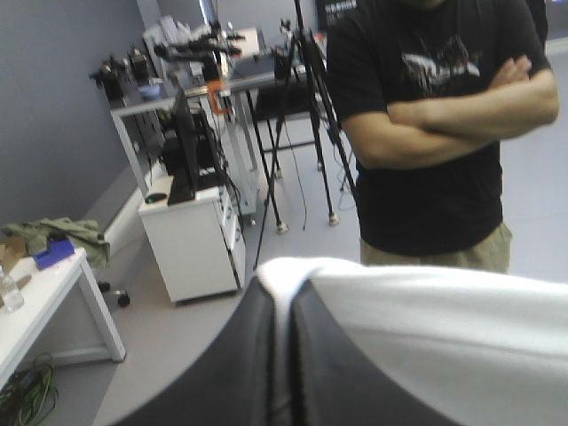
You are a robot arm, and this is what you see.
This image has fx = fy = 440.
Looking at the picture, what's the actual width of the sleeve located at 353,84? About 0.085 metres.
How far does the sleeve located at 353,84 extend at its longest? About 0.176 metres.
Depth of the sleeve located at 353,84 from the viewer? About 0.807 metres.
